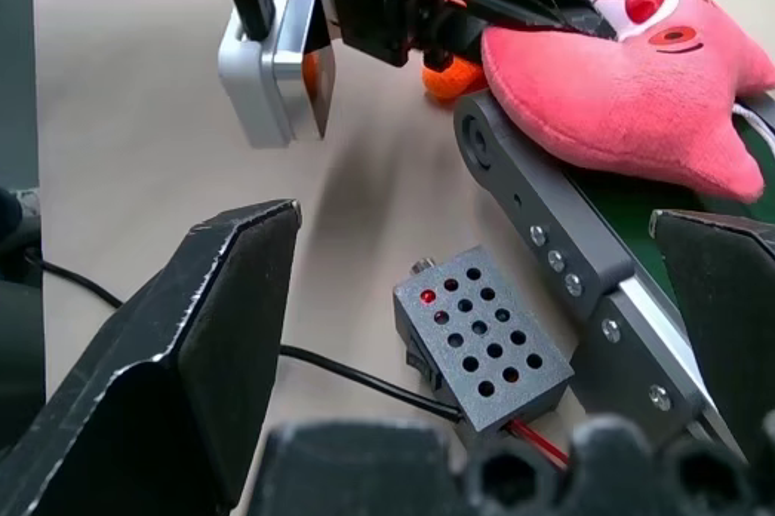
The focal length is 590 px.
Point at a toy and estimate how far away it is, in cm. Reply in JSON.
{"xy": [634, 64], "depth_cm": 19.0}
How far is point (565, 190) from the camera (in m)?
0.201
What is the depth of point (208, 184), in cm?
27.6
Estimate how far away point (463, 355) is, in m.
0.199
